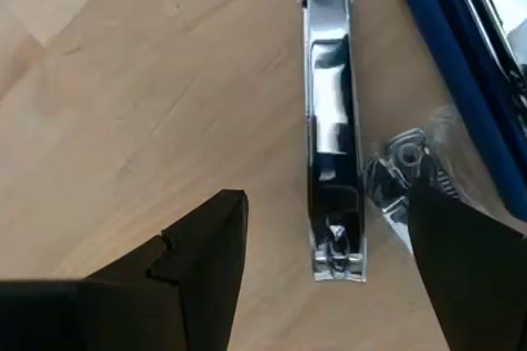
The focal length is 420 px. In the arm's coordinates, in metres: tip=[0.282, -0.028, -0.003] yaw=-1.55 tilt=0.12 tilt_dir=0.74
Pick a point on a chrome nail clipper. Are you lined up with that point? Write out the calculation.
Chrome nail clipper: at (331, 121)
Where the gripper would land: (326, 196)
Error right in the image ≈ 0.000 m
Error up in the image ≈ 0.021 m
Image right, in the arm's axes = (cos(yaw), sin(yaw)) = (cos(-1.55), sin(-1.55)) = (0.021, -1.000)
Image up, in the arm's axes = (-sin(yaw), cos(yaw)) = (1.000, 0.021)
Move = error right × image right + error up × image up = 0.000 × (0.021, -1.000) + 0.021 × (1.000, 0.021) = (0.021, 0.000) m
Target = tip + move = (0.282, -0.028) + (0.021, 0.000) = (0.303, -0.028) m
Distance to move = √(0.021² + 0.000²) = 0.021 m
Lined up (within 0.02 m)? 0.021 ≥ 0.02, so no
